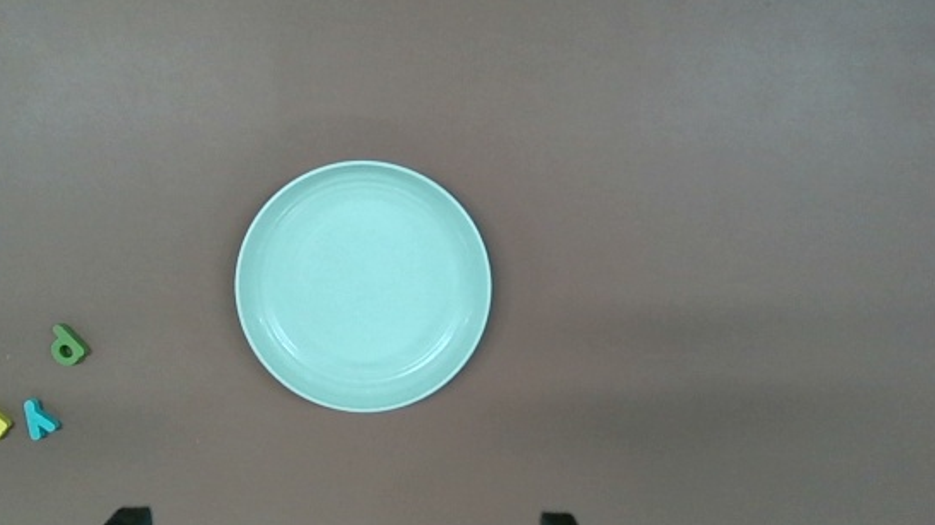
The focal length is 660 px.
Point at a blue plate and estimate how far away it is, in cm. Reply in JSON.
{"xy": [363, 267], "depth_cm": 52.7}
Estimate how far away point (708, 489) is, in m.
0.566
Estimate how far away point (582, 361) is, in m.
0.546
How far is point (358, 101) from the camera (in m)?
0.509
